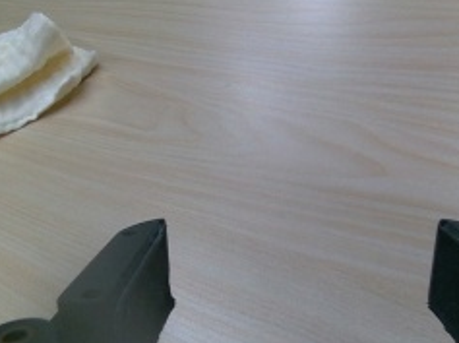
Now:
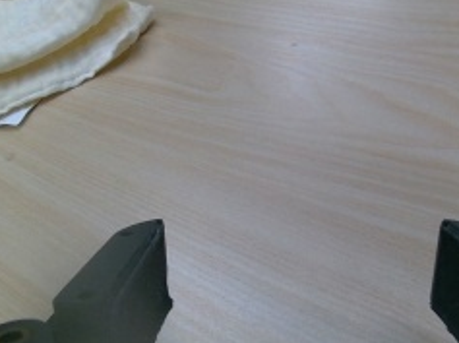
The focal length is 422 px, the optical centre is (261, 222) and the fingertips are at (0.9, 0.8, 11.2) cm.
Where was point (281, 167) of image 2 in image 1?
[212, 200]
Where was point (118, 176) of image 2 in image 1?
[55, 214]
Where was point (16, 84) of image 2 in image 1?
out of view
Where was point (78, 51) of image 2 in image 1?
[21, 95]
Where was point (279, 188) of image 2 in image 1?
[209, 220]
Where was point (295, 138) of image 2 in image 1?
[226, 173]
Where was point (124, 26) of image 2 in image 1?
[67, 70]
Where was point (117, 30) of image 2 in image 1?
[60, 74]
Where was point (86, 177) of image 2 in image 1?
[24, 216]
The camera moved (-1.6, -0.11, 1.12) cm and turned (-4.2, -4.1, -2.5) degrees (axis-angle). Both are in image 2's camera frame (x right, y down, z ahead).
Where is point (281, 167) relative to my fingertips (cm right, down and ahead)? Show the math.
In image 1: (212, 200)
Lens distortion: small
With the camera's turn undone = (212, 200) rotated by (4.2, 4.1, 2.5) degrees = (244, 168)
Shift in x = 244 - 281 = -37 px
Pixels from centre = 244 - 261 = -17 px
Depth = (focal length * move right - pixels from centre * move ahead) / shift = (422 * (-1.6) - (-17) * 1.12) / (-37) = (-675.2 - (-19.04)) / (-37) = -656.16 / (-37) = 17.7 cm
Right of the camera = (x - centre x) * depth / focal length = (281 - 261) * 17.7 / 422 = 0.8 cm
Down from the camera = (y - centre y) * depth / focal length = (167 - 222) * 17.7 / 422 = -2.3 cm
From the fingertips = (right, down, depth) - fingertips = (0.8, -2.3, 17.7) - (0.9, 0.8, 11.2) = (-0.1, -3.1, 6.5) cm
Between the fingers? no
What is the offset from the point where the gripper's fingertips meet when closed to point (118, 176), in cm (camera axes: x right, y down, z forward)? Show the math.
In image 1: (55, 214)
Lens distortion: small
With the camera's turn undone = (55, 214) rotated by (4.2, 4.1, 2.5) degrees = (92, 176)
Shift in x = 92 - 118 = -26 px
Pixels from centre = 92 - 261 = -169 px
Depth = (focal length * move right - pixels from centre * move ahead) / shift = (422 * (-1.6) - (-169) * 1.12) / (-26) = (-675.2 - (-189.28)) / (-26) = -485.92 / (-26) = 18.7 cm
Right of the camera = (x - centre x) * depth / focal length = (118 - 261) * 18.7 / 422 = -6.3 cm
Down from the camera = (y - centre y) * depth / focal length = (176 - 222) * 18.7 / 422 = -2.0 cm
From the fingertips = (right, down, depth) - fingertips = (-6.3, -2.0, 18.7) - (0.9, 0.8, 11.2) = (-7.2, -2.8, 7.5) cm
Between the fingers? no
